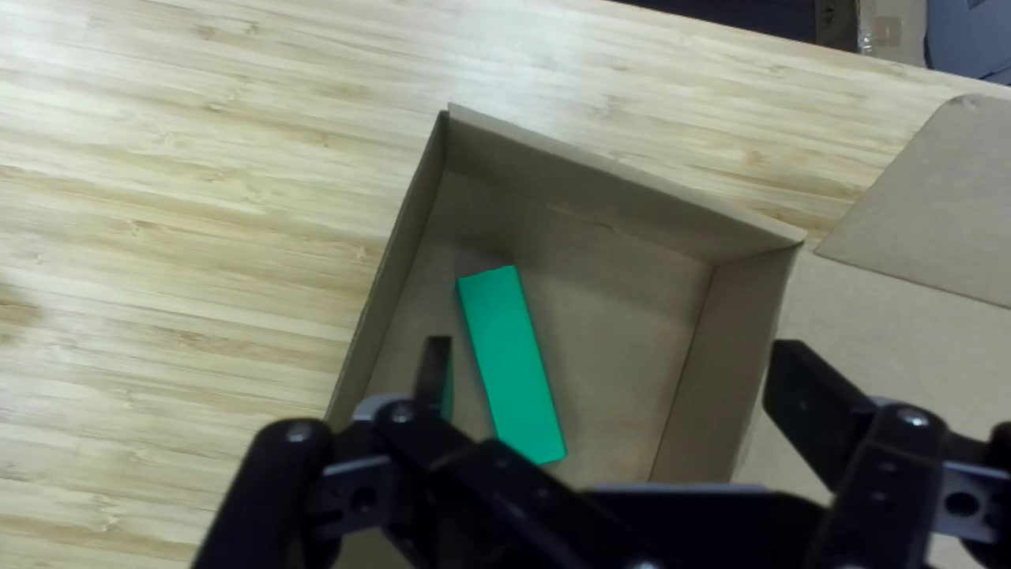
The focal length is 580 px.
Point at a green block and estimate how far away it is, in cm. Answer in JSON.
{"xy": [513, 367], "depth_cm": 25.9}
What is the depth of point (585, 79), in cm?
28.9
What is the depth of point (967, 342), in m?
0.200
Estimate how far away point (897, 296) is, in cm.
20.8
